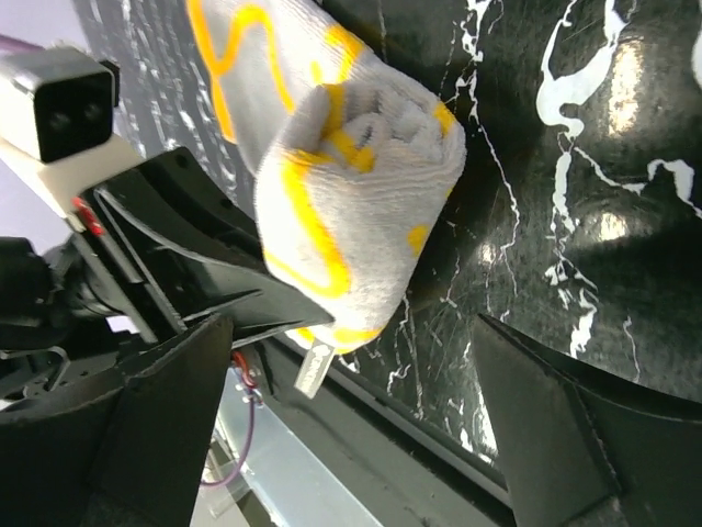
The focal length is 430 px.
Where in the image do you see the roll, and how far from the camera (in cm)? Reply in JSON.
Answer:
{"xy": [351, 220], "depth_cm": 14.3}

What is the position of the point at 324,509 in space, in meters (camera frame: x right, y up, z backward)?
(-0.037, -0.289, -0.510)

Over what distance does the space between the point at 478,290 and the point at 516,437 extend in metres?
0.08

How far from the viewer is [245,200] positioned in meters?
0.35

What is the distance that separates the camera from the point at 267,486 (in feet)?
2.50

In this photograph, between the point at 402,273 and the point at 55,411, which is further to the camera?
the point at 402,273

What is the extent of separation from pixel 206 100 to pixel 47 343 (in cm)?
20.5

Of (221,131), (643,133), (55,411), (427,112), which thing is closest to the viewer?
(55,411)

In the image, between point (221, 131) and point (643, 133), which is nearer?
point (643, 133)

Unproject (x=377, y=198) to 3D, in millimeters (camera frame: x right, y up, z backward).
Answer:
(7, 23, -141)

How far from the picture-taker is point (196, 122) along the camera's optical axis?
0.37 meters

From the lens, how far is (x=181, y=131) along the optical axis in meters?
0.41

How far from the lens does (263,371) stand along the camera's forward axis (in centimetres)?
47.1

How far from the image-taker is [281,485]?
2.163ft

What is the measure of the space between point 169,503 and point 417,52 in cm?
16.3

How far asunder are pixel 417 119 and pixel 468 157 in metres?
0.02

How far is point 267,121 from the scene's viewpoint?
0.853 ft

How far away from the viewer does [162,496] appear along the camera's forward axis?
0.10 metres
